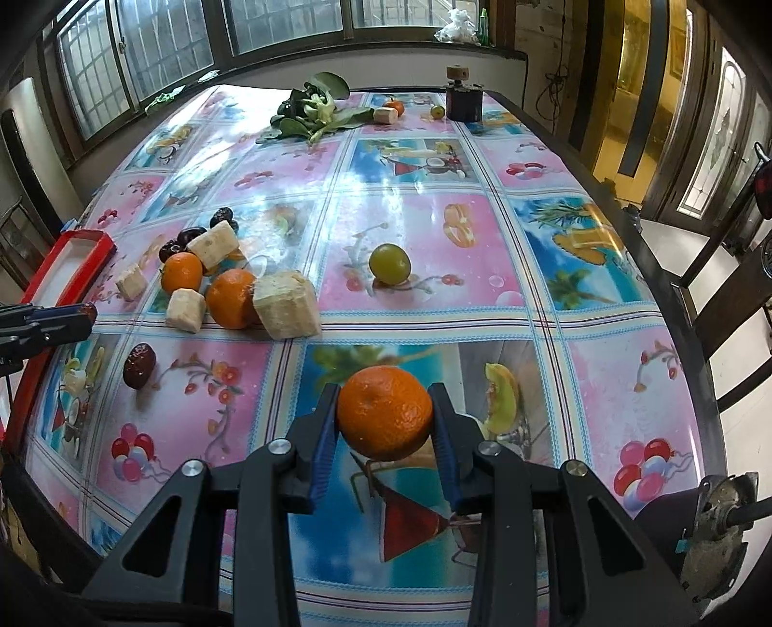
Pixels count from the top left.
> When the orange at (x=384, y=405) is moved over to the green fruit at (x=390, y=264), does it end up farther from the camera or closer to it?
farther
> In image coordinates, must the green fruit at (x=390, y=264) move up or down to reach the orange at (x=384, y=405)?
down
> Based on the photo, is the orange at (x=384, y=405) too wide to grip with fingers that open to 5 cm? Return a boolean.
false
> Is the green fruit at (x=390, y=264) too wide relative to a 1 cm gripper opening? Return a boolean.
true
